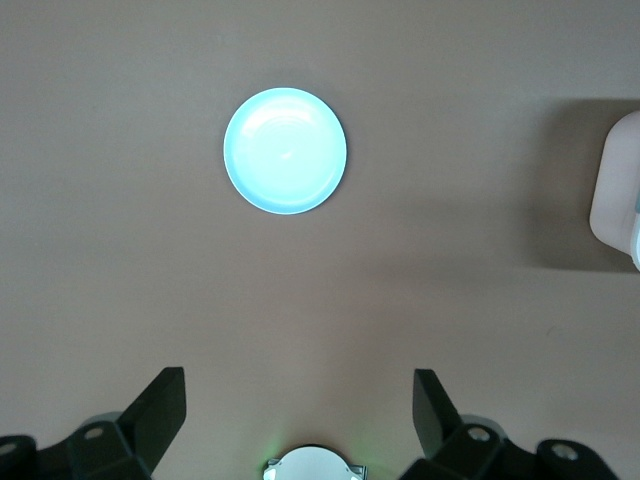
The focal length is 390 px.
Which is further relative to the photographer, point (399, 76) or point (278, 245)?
point (278, 245)

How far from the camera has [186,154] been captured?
60.6cm

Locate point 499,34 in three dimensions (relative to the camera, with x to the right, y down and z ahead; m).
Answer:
(0.246, -0.293, 0.536)

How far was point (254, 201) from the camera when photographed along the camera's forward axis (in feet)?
1.97

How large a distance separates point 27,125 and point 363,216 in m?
0.55

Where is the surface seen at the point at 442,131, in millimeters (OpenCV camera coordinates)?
(177, -167, 573)

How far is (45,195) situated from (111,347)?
286mm

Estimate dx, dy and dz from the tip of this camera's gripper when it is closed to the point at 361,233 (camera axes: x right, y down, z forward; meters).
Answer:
(0.071, -0.080, 0.455)

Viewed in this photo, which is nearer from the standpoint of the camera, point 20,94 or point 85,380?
point 20,94

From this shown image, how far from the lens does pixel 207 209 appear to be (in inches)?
24.61

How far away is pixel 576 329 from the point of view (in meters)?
0.64

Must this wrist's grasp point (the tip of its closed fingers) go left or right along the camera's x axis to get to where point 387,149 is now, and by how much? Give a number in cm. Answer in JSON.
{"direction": "right", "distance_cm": 10.7}

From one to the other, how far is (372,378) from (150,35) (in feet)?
2.14

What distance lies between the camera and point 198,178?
24.17 inches

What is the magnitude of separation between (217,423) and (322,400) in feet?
0.68

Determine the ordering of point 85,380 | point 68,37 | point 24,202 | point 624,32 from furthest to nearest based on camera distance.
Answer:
point 85,380 → point 24,202 → point 68,37 → point 624,32

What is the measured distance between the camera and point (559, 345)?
64.5cm

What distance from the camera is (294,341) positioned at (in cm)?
67.4

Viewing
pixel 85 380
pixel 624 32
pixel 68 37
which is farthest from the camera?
pixel 85 380

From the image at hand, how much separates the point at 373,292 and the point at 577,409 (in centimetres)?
42.0

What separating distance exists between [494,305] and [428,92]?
1.161ft

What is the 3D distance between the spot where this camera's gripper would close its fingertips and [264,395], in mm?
589

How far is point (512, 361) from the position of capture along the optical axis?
0.66 m

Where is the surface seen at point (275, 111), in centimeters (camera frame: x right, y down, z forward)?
(-7.1, -19.7, 57.4)

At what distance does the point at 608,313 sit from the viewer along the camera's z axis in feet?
2.05

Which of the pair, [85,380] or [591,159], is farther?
[85,380]

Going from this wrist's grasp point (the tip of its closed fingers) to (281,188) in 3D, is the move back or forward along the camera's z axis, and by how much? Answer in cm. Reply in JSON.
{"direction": "forward", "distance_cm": 43.8}
